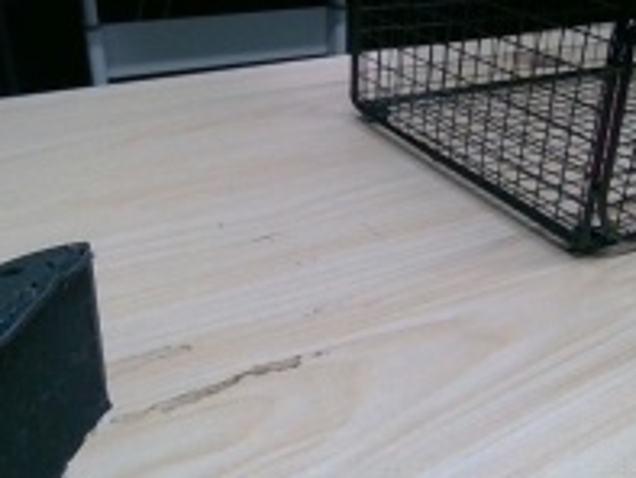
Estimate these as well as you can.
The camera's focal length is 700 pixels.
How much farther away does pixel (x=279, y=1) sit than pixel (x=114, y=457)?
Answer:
189 cm
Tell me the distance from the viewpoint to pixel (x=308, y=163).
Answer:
38 cm
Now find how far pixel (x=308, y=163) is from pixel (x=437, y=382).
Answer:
18 cm
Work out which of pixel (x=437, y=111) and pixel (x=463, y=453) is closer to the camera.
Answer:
pixel (x=463, y=453)
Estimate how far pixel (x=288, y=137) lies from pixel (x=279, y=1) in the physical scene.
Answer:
180 cm
